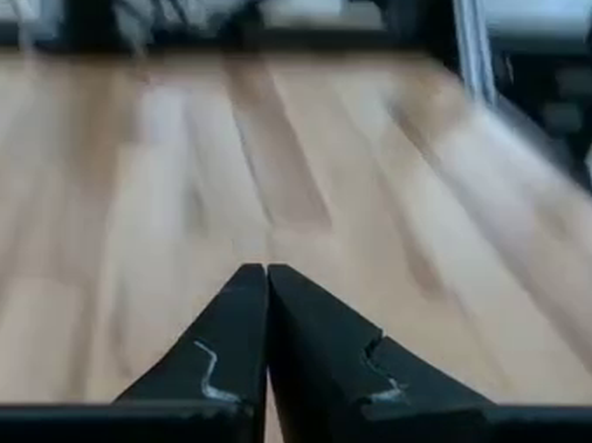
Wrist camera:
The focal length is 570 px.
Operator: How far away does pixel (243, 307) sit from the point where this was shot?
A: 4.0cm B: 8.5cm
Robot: B
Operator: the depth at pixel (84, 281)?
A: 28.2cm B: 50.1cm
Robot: A
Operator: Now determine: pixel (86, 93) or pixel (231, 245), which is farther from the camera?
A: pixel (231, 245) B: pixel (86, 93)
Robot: B
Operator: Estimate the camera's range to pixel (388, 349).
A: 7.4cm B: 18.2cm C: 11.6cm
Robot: A
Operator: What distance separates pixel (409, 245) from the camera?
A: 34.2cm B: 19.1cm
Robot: A
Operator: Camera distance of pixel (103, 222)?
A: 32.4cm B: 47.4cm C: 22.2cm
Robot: A
